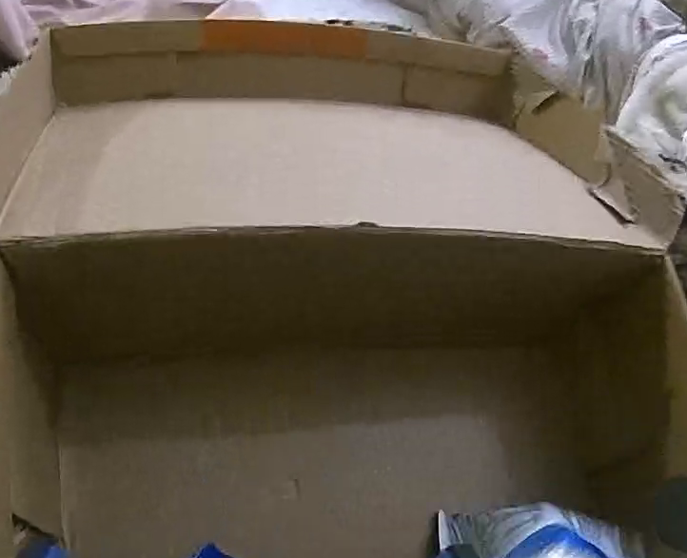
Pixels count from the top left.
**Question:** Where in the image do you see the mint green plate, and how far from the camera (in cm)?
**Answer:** I can't see the mint green plate here.

